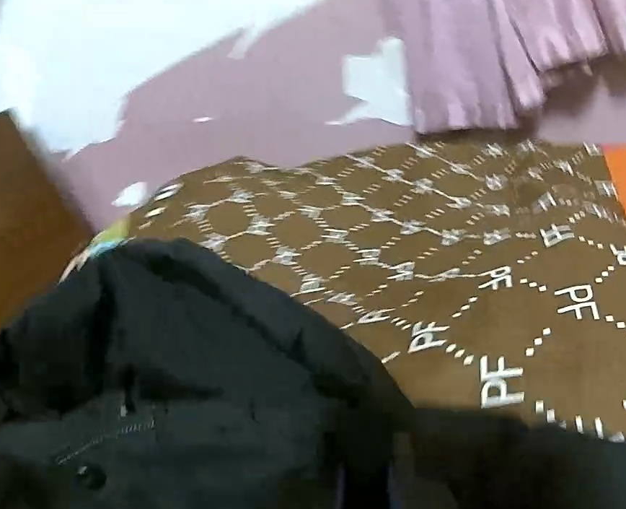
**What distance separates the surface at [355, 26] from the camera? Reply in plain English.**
Around 27.5 inches.

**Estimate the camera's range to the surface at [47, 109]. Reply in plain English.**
The camera is 38.1 inches from the surface at [47, 109].

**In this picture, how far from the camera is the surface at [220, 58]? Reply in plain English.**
The surface at [220, 58] sits about 31.6 inches away.

